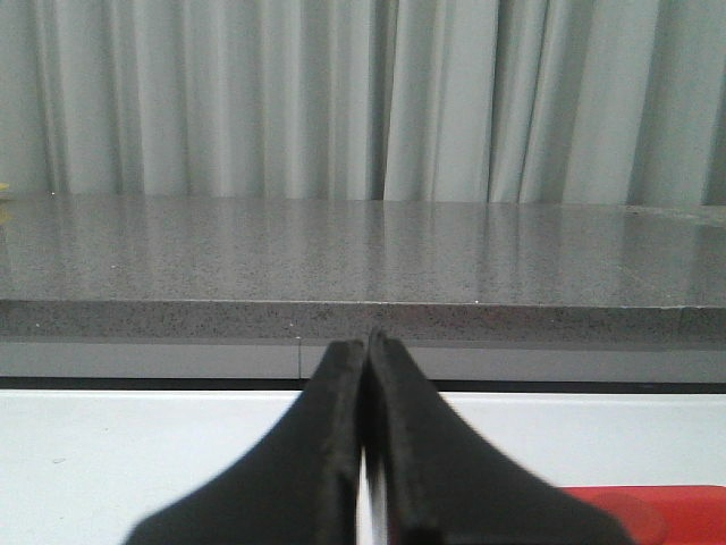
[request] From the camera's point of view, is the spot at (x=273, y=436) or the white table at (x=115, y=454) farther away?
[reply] The white table at (x=115, y=454)
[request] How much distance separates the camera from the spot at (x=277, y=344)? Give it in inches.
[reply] 23 inches
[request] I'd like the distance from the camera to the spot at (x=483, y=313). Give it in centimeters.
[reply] 56 centimeters
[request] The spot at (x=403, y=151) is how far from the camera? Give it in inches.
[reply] 43 inches
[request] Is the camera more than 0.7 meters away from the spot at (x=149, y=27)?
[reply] Yes
